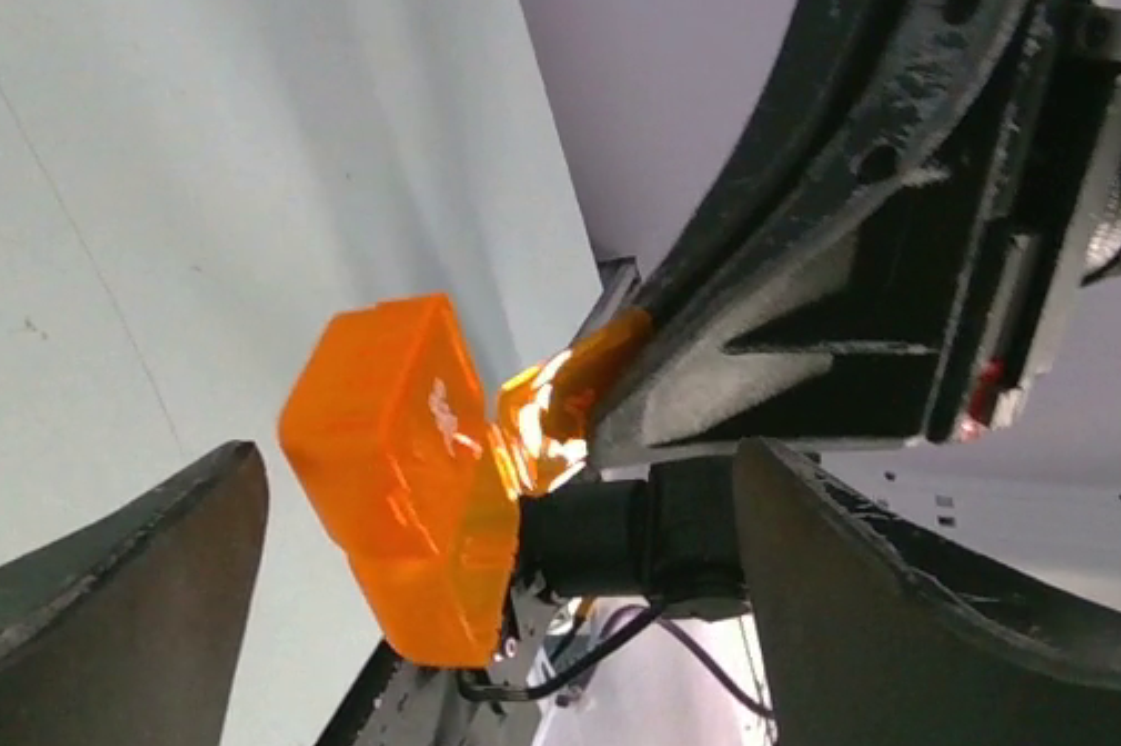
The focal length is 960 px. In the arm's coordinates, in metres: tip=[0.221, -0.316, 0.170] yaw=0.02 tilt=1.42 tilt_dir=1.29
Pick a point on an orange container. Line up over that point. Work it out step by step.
Orange container: at (387, 442)
Where the gripper would land: (445, 467)
Offset right in the image ≈ -0.019 m
Offset up in the image ≈ 0.000 m
Image right, in the arm's axes = (cos(yaw), sin(yaw)) = (cos(0.02), sin(0.02)) = (1.000, 0.020)
Image up, in the arm's axes = (-sin(yaw), cos(yaw)) = (-0.020, 1.000)
Move = offset right × image right + offset up × image up = -0.019 × (1.000, 0.020) + 0.000 × (-0.020, 1.000) = (-0.019, 0.000) m
Goal = tip + move = (0.221, -0.316) + (-0.019, 0.000) = (0.202, -0.316) m
Length of the move = √((-0.019)² + 0.000²) = 0.019 m
Lined up before the move (within 0.02 m)? 0.019 < 0.02, so yes
